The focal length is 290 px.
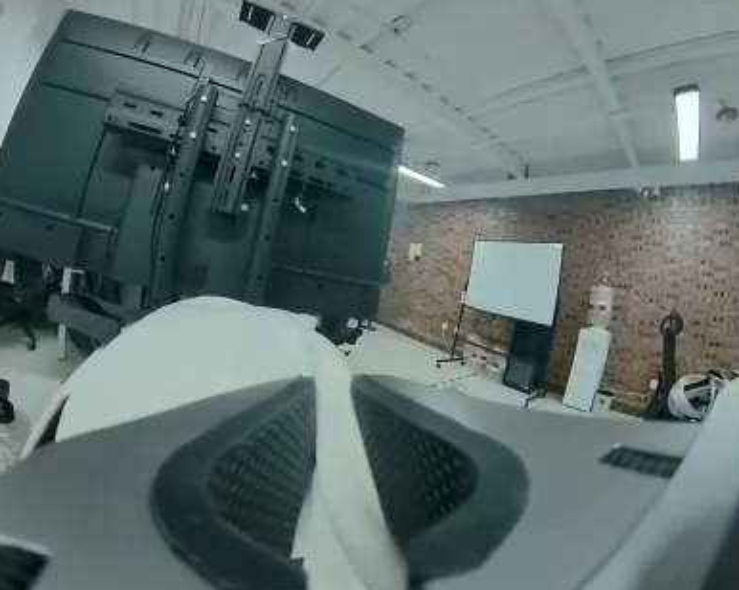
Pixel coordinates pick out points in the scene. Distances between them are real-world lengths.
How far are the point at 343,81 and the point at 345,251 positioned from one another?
8.599 ft

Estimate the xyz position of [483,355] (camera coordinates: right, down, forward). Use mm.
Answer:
(1567, 864, 4004)

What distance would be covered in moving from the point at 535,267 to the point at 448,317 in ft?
6.183

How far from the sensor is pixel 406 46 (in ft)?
6.061

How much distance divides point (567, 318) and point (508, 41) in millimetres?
3208

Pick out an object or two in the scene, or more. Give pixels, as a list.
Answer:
- cream fabric (343, 523)

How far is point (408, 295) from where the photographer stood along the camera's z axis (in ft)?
18.747

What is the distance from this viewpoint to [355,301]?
92.4cm

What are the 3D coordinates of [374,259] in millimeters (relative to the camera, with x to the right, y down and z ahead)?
(17, -118, 968)

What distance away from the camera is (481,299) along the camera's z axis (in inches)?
152.05

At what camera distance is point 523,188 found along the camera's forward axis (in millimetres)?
3897

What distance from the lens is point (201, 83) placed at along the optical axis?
0.532 meters

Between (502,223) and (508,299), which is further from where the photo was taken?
(502,223)

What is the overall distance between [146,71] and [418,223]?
548.4cm

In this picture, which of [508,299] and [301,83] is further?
[508,299]

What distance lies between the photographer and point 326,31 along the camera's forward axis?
66.74 inches

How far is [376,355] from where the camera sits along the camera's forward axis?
13.053 feet

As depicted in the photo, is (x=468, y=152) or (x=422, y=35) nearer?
(x=422, y=35)
